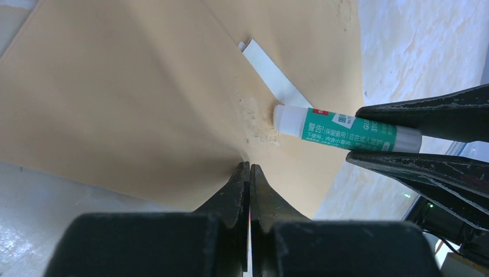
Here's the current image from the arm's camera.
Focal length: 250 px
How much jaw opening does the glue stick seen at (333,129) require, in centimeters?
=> roughly 1.8 cm
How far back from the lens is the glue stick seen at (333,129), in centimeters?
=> roughly 13.4 cm
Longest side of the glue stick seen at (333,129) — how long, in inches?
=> roughly 3.0 in
